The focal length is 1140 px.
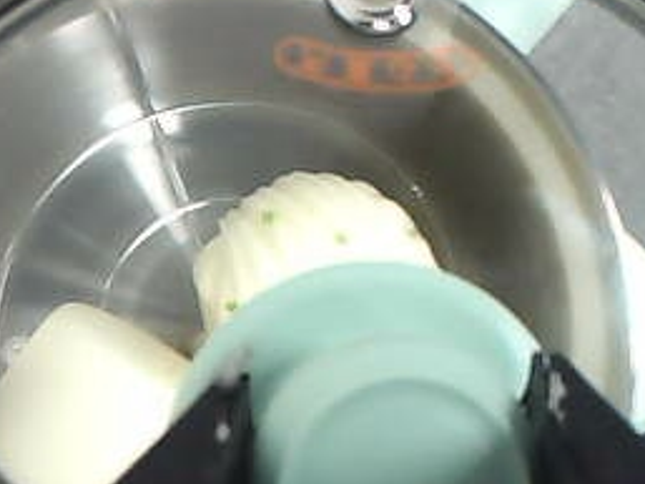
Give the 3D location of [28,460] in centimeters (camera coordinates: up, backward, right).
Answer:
(-4.1, -22.8, -5.6)

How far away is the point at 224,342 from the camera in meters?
0.121

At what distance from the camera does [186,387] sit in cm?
12.5

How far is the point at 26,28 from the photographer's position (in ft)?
0.496

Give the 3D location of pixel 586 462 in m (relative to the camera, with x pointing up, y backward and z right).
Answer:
(-0.019, -0.098, 0.022)

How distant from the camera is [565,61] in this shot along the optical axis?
374 millimetres

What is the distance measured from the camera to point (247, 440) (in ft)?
0.371

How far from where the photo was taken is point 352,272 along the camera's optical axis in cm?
11.9

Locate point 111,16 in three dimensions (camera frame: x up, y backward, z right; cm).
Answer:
(3.1, -15.8, -2.9)

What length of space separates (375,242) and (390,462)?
0.103m

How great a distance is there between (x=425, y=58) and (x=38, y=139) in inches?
2.31

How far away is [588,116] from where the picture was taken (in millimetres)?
374

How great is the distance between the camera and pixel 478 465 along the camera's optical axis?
106mm

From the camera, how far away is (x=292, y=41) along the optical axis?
0.556ft

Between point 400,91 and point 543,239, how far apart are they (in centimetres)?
3.5
